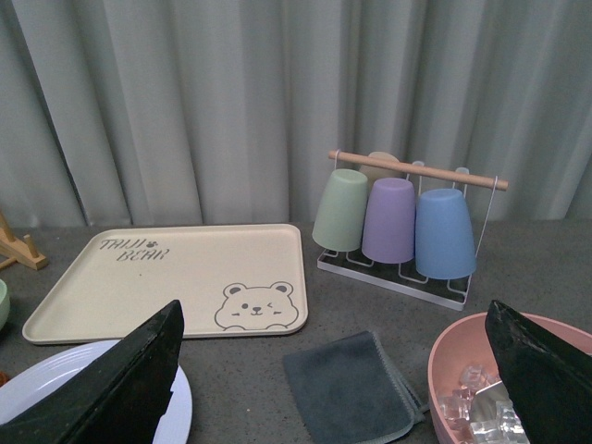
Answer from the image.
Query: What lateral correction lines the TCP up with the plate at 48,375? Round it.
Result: 29 cm to the left
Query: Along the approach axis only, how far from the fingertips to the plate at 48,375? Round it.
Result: 19 cm
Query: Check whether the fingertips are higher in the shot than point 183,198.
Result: no
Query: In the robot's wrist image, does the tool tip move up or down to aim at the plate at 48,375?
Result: down
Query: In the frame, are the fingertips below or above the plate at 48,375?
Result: above
